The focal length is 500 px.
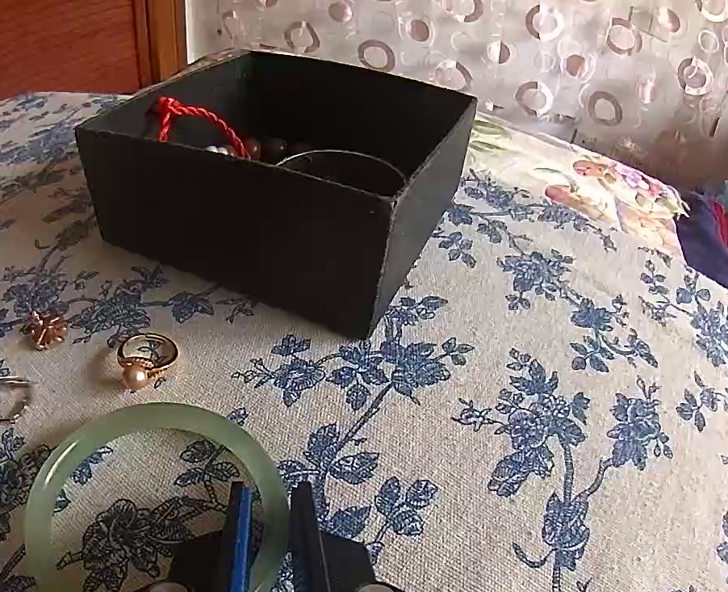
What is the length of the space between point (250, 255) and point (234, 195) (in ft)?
0.077

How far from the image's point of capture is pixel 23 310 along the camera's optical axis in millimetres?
162

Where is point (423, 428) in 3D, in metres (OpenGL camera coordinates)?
(0.019, -0.040, -0.149)

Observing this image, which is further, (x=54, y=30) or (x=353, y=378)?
(x=54, y=30)

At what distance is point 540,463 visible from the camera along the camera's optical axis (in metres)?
0.145

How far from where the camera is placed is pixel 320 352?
0.545 feet

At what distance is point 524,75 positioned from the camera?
1.789 metres

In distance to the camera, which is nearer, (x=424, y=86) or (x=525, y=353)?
(x=525, y=353)

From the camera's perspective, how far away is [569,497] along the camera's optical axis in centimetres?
13.7

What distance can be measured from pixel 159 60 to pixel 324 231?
1.386 metres

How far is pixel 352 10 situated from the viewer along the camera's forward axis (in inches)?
72.11

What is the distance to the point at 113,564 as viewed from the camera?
100mm

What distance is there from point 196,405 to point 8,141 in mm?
293

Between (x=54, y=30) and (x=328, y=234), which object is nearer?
(x=328, y=234)

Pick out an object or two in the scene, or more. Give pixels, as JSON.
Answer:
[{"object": "smooth jade bangle", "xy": [144, 420]}]

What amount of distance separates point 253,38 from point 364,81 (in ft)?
6.972

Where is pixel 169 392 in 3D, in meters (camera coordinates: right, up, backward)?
(-0.060, -0.029, -0.144)

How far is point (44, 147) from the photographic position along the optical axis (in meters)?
0.274
